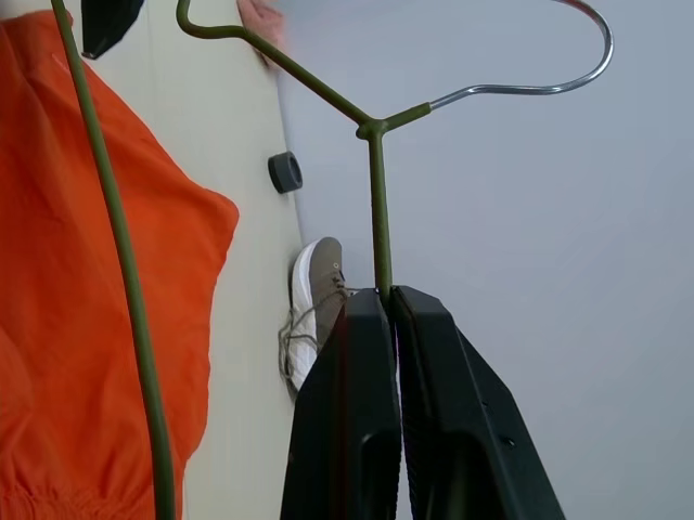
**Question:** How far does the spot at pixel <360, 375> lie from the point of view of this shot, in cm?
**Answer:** 6.5 cm

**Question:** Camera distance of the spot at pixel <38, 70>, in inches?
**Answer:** 9.5 in

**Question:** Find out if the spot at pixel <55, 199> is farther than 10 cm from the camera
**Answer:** yes

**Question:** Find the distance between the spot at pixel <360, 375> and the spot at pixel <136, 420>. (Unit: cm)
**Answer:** 22.5 cm

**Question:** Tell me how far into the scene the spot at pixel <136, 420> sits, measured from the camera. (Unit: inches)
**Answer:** 9.5 in

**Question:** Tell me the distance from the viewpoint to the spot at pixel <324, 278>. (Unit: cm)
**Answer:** 58.5 cm

